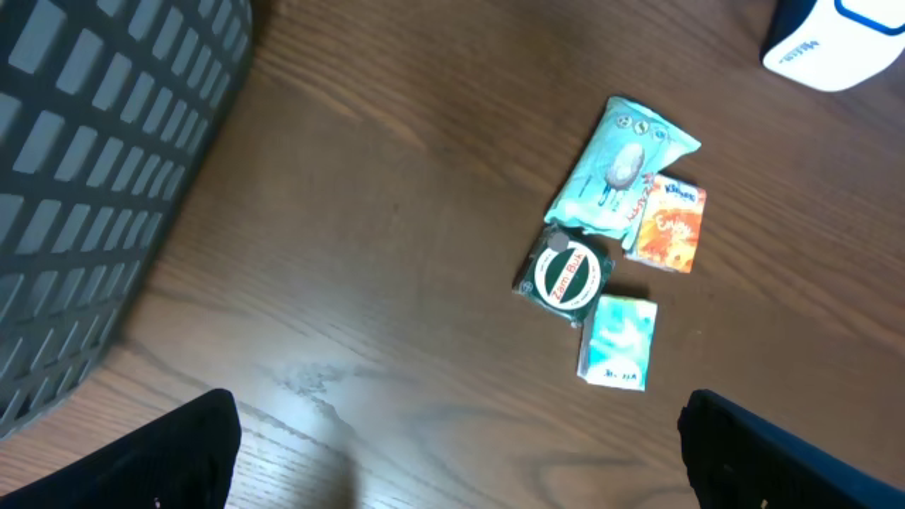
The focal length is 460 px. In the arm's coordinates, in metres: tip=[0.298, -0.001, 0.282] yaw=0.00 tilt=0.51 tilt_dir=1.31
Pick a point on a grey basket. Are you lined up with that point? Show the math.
Grey basket: pixel (85, 168)
Going straight down, the gripper lands at: (404, 308)
Error right in the image ≈ -0.158 m
Error up in the image ≈ 0.078 m
Image right, in the arm's axes = (cos(yaw), sin(yaw)) = (cos(0.00), sin(0.00)) = (1.000, 0.000)
Image up, in the arm's axes = (-sin(yaw), cos(yaw)) = (0.000, 1.000)
Move = error right × image right + error up × image up = -0.158 × (1.000, 0.000) + 0.078 × (0.000, 1.000) = (-0.158, 0.078) m
New position = tip + move = (0.298, -0.001) + (-0.158, 0.078) = (0.140, 0.077) m
Distance to move = √((-0.158)² + 0.078²) = 0.176 m
Lined up (within 0.02 m)? 0.176 ≥ 0.02, so no
